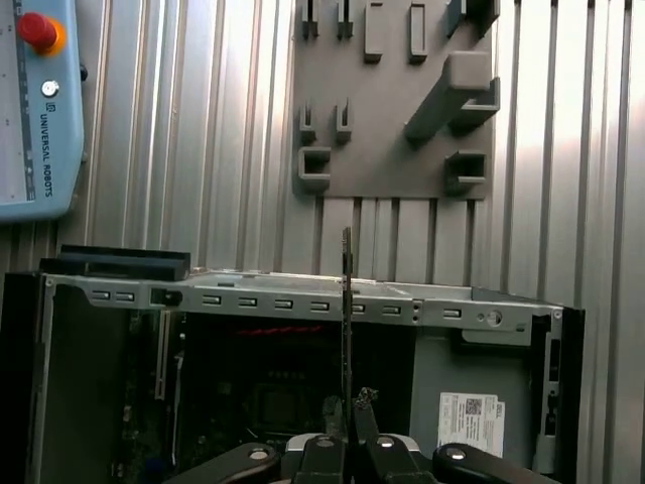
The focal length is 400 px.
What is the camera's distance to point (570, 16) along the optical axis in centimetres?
42.4

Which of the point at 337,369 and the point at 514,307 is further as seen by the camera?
the point at 337,369

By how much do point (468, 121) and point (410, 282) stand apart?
173mm

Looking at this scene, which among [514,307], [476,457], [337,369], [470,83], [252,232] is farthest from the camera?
[252,232]

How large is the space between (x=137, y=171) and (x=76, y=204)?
2.82 inches

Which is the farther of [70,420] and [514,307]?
[70,420]

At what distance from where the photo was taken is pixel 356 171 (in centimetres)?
41.2

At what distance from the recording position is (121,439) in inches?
15.56

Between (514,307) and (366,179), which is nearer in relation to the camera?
(514,307)

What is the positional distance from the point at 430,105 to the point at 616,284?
11.17 inches

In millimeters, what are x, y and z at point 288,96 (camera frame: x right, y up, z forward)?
(-34, 159, 418)

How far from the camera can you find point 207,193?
1.362 ft

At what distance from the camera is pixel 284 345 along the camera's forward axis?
1.307 feet

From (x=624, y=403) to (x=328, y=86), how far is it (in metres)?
0.452

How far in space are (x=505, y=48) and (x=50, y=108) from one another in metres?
0.463

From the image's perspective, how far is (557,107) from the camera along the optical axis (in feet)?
1.378

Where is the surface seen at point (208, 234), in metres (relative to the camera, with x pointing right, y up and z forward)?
(-0.117, 0.013, 0.414)

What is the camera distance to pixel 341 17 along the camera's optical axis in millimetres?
391

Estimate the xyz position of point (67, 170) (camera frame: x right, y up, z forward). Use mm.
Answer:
(-241, 72, 374)

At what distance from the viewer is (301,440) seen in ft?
0.384

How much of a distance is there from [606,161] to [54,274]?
1.679 ft

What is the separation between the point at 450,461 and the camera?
4.06 inches

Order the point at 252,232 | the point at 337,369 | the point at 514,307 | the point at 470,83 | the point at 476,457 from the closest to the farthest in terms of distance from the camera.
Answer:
the point at 476,457, the point at 514,307, the point at 470,83, the point at 337,369, the point at 252,232
